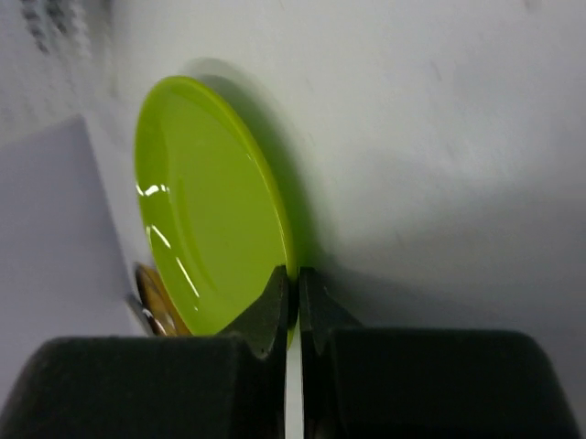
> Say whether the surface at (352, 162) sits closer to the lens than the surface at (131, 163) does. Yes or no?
yes
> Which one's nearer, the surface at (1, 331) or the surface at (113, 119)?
the surface at (113, 119)
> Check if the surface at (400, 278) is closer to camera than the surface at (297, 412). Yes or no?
yes
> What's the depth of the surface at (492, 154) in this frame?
approximately 3.2 in
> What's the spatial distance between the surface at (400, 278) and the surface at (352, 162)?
approximately 1.6 in
